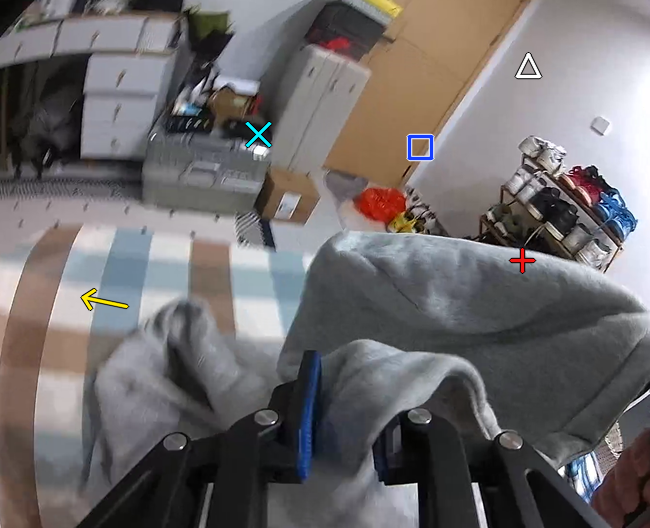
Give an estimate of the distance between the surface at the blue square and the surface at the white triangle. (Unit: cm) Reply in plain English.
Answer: About 106.8 cm, straight-line.
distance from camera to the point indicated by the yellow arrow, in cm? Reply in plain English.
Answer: The depth is 28.9 cm.
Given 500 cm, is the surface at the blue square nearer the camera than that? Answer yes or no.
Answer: Yes.
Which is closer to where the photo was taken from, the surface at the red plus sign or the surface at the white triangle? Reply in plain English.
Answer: Going with the surface at the red plus sign.
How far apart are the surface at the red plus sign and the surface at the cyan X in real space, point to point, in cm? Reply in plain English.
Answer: Best guess: 111.6 cm.
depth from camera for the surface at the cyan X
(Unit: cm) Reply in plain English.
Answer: Roughly 106.4 cm.
